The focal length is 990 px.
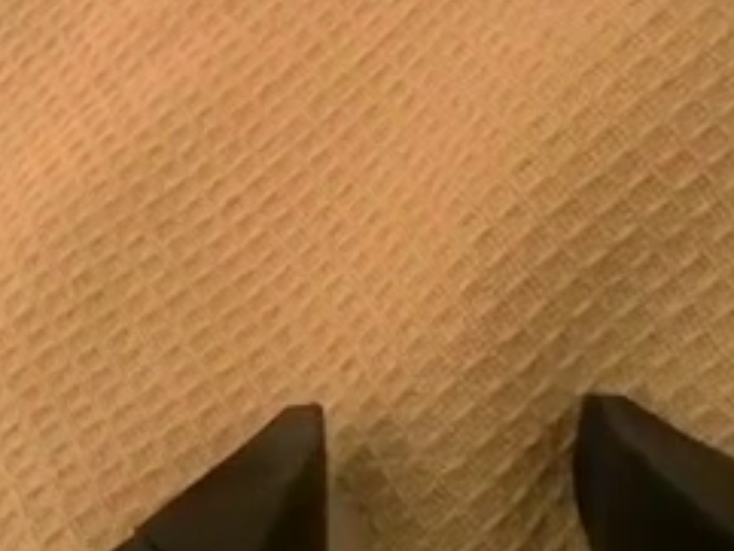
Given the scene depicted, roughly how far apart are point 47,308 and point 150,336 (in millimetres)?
15

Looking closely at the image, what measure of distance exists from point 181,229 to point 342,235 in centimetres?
2.1

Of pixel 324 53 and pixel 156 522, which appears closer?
pixel 156 522

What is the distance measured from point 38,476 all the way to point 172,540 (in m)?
0.059

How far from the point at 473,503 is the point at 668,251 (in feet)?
0.119

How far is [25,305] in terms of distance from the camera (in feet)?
0.421

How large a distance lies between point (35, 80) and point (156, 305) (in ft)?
0.128

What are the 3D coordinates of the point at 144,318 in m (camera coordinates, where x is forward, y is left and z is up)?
(0.126, 0.028, -0.005)

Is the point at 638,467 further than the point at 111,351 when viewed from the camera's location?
No

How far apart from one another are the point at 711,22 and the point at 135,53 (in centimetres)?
7.4

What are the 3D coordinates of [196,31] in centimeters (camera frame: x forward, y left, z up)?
(13.2, 2.3, 3.2)

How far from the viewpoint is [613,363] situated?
111 millimetres

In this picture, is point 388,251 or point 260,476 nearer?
point 260,476

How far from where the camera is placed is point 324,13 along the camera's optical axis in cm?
12.9

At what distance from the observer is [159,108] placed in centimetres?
12.9

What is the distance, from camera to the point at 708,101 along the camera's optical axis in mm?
113

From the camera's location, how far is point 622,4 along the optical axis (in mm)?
117

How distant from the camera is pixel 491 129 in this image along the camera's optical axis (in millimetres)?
117

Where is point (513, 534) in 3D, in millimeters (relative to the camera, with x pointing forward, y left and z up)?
(112, -17, -30)

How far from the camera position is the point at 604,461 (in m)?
0.102

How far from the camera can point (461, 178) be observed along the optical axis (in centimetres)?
11.7
